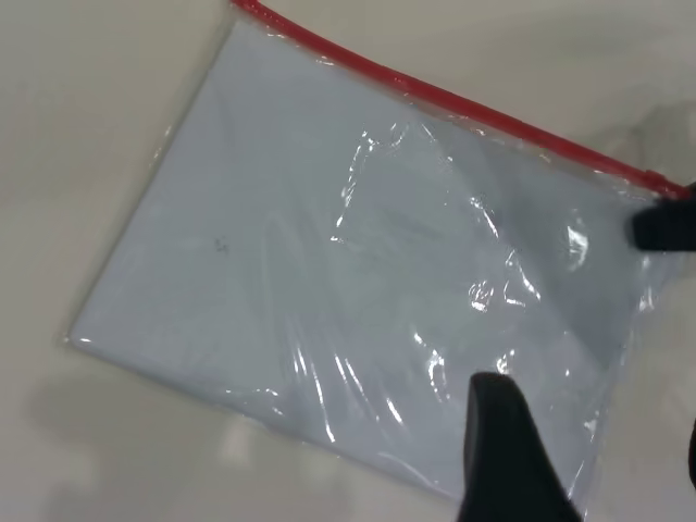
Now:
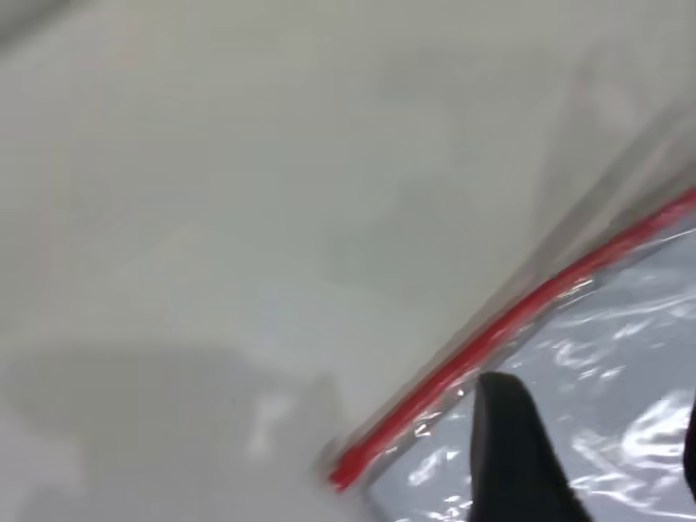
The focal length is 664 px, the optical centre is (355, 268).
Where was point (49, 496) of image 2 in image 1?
[20, 145]
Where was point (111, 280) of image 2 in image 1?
[119, 28]
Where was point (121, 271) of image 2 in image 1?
[128, 26]
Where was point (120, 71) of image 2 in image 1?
out of view
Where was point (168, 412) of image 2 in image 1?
[121, 129]
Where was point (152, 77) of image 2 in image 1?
out of view
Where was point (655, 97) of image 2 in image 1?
[566, 68]
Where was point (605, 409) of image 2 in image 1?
[442, 270]
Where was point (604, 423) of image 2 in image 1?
[437, 280]
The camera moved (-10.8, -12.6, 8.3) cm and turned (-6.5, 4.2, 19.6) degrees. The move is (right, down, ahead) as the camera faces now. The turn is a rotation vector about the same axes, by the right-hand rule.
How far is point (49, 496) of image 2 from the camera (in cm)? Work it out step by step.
Same point in image 1: (20, 145)
Lens distortion: small
Corrected for the turn = (20, 145) rotated by (6.5, -4.2, -19.6) degrees = (-86, 197)
Parallax in y = 197 - 496 = -299 px
Pixels from centre = 197 - 268 = -71 px
Depth = (focal length * move down - pixels from centre * move ahead) / parallax = (664 * (-12.6) - (-71) * 8.3) / (-299) = (-8366.4 - (-589.3)) / (-299) = -7777.1 / (-299) = 26.0 cm
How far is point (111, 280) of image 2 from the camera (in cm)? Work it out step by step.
Same point in image 1: (119, 28)
Lens distortion: small
Corrected for the turn = (119, 28) rotated by (6.5, -4.2, -19.6) degrees = (-34, 42)
Parallax in y = 42 - 280 = -238 px
Pixels from centre = 42 - 268 = -226 px
Depth = (focal length * move down - pixels from centre * move ahead) / parallax = (664 * (-12.6) - (-226) * 8.3) / (-238) = (-8366.4 - (-1875.8)) / (-238) = -6490.6 / (-238) = 27.3 cm
